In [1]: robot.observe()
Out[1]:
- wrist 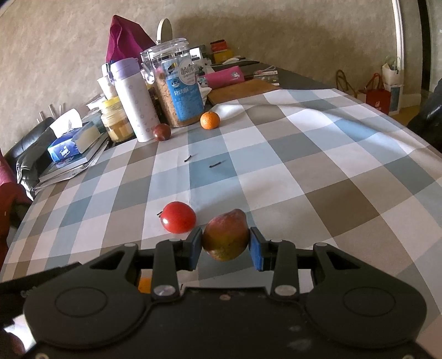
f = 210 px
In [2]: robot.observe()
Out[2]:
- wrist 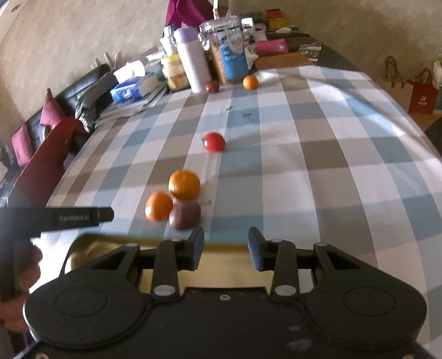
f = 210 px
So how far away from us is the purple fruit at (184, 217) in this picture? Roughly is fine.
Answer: around 24 centimetres
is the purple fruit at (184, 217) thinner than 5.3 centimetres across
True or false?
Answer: true
